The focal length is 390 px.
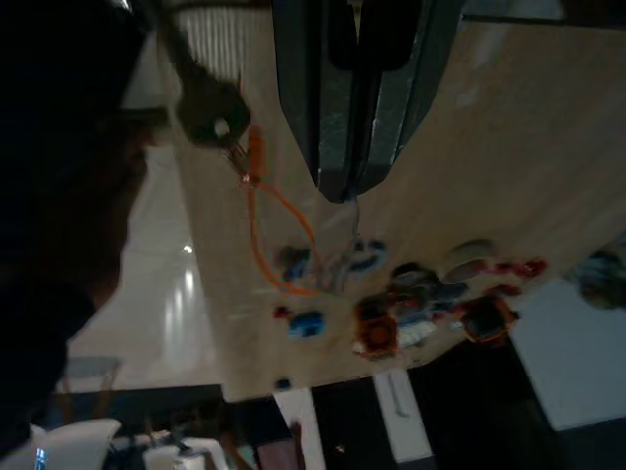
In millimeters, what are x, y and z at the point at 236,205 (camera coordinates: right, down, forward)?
(-74, -35, 368)

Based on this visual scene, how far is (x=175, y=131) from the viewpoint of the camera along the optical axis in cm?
27.9

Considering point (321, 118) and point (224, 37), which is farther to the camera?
point (224, 37)

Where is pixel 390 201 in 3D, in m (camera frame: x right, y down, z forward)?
(0.081, -0.043, 0.410)

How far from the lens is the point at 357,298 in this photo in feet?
2.08

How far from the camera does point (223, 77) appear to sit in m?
0.25

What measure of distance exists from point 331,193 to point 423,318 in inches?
28.50

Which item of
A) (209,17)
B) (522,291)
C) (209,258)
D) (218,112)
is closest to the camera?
(209,17)

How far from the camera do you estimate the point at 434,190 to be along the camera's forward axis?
408 mm

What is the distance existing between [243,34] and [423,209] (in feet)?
0.92

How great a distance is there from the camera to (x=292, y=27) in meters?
0.06

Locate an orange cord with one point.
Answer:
[254, 226]

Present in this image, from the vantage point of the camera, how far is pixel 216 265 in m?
0.46

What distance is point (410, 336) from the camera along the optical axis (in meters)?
0.88

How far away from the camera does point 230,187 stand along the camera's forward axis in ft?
1.13

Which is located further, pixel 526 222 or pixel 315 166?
pixel 526 222

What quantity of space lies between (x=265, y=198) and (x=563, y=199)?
0.39 m
